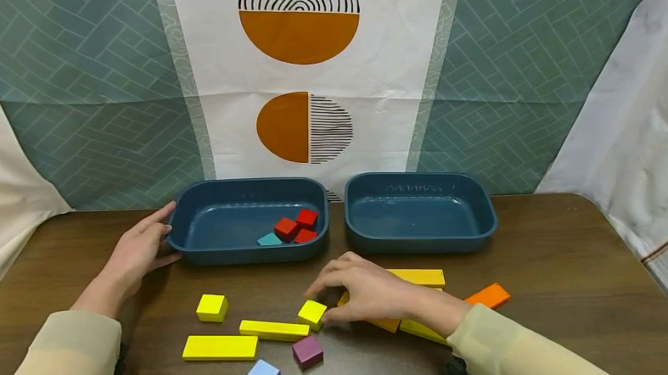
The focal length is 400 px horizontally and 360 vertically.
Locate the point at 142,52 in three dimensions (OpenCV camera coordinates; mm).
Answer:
(-239, -189, 512)

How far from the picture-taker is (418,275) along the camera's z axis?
59.8 centimetres

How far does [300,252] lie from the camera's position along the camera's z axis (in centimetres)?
63.6

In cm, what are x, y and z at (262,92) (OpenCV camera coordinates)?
(-10.6, -15.7, 59.8)

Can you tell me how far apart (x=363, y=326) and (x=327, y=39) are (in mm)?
448

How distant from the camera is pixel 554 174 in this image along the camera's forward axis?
2.372 ft

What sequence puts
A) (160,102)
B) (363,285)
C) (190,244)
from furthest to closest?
(190,244) > (160,102) > (363,285)

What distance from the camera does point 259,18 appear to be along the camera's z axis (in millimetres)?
510

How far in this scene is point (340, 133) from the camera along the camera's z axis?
2.138 feet

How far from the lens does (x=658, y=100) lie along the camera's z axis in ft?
1.94

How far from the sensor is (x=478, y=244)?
650mm

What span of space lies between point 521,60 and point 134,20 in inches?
20.27

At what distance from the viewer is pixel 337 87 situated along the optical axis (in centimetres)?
59.2

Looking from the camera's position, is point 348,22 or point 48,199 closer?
point 348,22

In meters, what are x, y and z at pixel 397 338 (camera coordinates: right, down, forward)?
(0.089, 0.236, 0.564)

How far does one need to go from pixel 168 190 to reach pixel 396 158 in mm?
406

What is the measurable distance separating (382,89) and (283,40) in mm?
161

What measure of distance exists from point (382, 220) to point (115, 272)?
0.40 meters

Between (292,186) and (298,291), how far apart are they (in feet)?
0.71

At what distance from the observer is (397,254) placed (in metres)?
0.66

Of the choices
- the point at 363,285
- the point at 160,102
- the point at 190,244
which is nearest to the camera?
the point at 363,285

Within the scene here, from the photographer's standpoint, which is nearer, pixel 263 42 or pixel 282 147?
pixel 263 42
